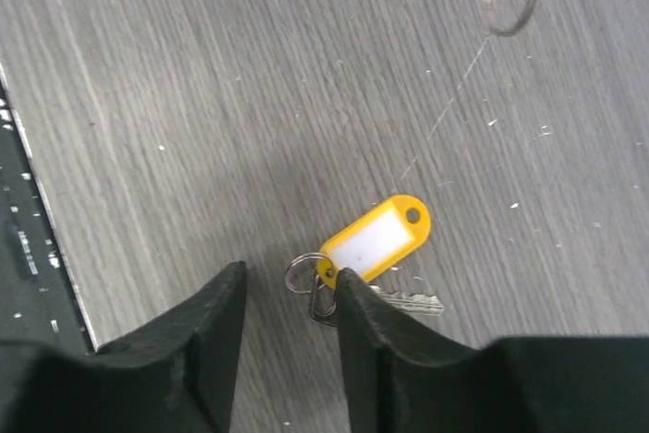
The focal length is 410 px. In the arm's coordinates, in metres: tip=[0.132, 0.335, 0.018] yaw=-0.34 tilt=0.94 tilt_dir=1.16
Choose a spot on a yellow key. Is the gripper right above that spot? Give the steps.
Yellow key: pixel (369, 246)
Going straight down, the gripper lands at: (287, 275)
Gap right in the image ≈ 0.031 m
Gap up in the image ≈ 0.012 m
Image right, in the arm's axes = (cos(yaw), sin(yaw)) = (cos(-0.34), sin(-0.34)) = (0.943, -0.333)
Image up, in the arm's axes = (-sin(yaw), cos(yaw)) = (0.333, 0.943)
Move = gap right * image right + gap up * image up = 0.031 * (0.943, -0.333) + 0.012 * (0.333, 0.943) = (0.033, 0.001) m
New position = tip + move = (0.132, 0.335) + (0.033, 0.001) = (0.165, 0.336) m
Distance to move = sqrt(0.033^2 + 0.001^2) = 0.033 m
Lined up (within 0.02 m)? 0.033 >= 0.02, so no
